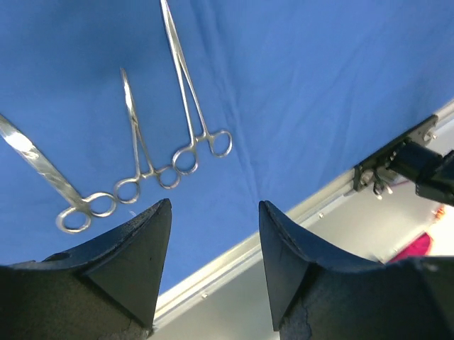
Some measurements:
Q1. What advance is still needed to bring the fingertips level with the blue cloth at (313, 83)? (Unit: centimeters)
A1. 19.5

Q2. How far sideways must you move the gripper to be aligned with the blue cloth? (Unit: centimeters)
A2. 10.0 to the right

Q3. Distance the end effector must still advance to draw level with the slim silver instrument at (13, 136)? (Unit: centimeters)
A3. 6.1

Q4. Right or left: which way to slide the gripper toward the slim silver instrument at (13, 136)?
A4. left

